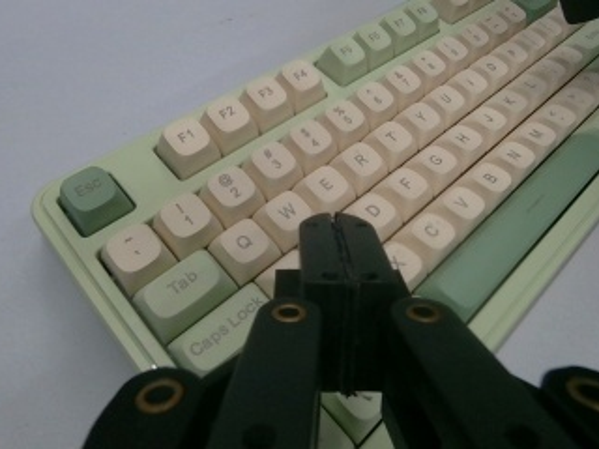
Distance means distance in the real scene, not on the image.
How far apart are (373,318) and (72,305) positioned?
123 mm

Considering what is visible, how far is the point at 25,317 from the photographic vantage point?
145 mm

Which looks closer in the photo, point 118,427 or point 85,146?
point 118,427

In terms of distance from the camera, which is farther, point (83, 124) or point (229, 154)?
point (83, 124)

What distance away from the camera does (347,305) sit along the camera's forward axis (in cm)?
7.4

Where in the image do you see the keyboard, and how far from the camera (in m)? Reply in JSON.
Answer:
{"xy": [379, 159], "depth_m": 0.158}

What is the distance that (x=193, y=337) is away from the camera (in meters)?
0.115

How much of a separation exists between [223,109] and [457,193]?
0.309 ft

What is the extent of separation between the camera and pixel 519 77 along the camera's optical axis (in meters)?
0.200

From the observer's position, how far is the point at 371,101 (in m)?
0.171

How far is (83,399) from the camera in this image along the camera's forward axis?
131mm

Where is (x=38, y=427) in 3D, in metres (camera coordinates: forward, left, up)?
(0.126, 0.083, -0.064)

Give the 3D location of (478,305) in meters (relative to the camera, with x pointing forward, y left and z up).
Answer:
(0.133, -0.058, -0.026)

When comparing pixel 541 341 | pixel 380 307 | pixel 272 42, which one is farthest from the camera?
pixel 272 42

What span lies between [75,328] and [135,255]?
46 millimetres

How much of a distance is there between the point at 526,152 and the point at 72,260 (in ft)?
0.577

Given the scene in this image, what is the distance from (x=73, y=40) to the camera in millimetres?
238

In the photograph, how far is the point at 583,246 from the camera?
0.180 meters
